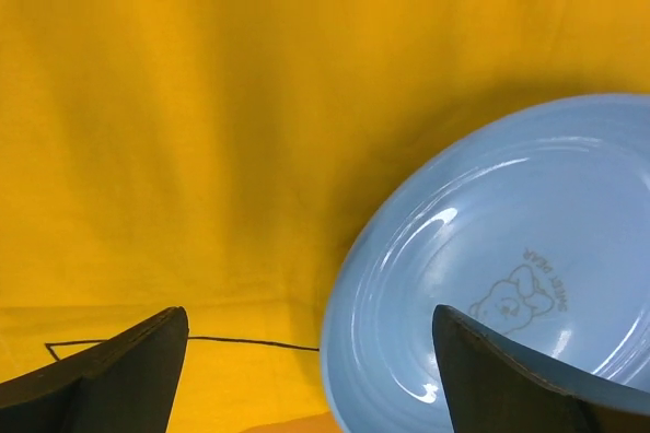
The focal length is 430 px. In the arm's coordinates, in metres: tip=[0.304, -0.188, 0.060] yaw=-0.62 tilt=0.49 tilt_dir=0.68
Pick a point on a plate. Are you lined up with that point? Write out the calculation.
Plate: pixel (520, 230)
Going straight down, the gripper lands at: (295, 270)
Error right in the picture ≈ 0.100 m
Error up in the picture ≈ 0.015 m
Picture right, in the arm's axes = (cos(yaw), sin(yaw)) = (cos(-0.62), sin(-0.62)) = (0.814, -0.581)
Picture up, in the arm's axes = (-sin(yaw), cos(yaw)) = (0.581, 0.814)
Move = error right × picture right + error up × picture up = 0.100 × (0.814, -0.581) + 0.015 × (0.581, 0.814) = (0.090, -0.046) m
Target = tip + move = (0.304, -0.188) + (0.090, -0.046) = (0.394, -0.234) m
Distance to move = √(0.090² + (-0.046)²) = 0.101 m
Lined up (within 0.02 m)? 0.101 ≥ 0.02, so no
